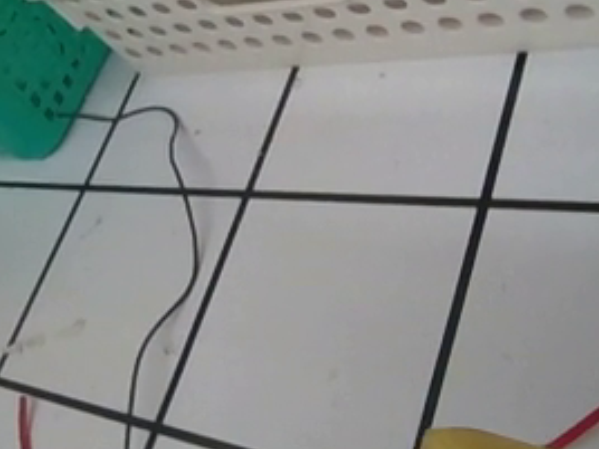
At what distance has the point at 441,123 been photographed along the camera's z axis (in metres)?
0.335

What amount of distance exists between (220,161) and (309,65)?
57 millimetres

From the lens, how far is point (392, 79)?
35.8 cm

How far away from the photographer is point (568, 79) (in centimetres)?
31.7

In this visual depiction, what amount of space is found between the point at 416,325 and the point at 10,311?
0.200m

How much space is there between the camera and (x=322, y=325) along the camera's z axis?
0.315 m

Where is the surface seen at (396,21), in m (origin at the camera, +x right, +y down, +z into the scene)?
(0.035, -0.075, 0.331)

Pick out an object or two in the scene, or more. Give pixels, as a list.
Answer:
- black cable [195, 264]

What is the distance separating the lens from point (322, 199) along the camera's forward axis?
343mm

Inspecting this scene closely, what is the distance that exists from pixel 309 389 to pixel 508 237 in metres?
0.081

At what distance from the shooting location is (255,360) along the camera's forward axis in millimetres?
321

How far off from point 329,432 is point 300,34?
15.7cm

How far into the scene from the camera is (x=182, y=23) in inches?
14.75

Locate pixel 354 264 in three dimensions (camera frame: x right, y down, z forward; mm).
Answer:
(18, 14, 322)

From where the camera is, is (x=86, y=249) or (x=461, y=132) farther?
(x=86, y=249)

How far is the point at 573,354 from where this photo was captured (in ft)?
0.885

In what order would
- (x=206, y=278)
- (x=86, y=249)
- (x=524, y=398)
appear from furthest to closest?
1. (x=86, y=249)
2. (x=206, y=278)
3. (x=524, y=398)

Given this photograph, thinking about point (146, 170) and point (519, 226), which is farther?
point (146, 170)
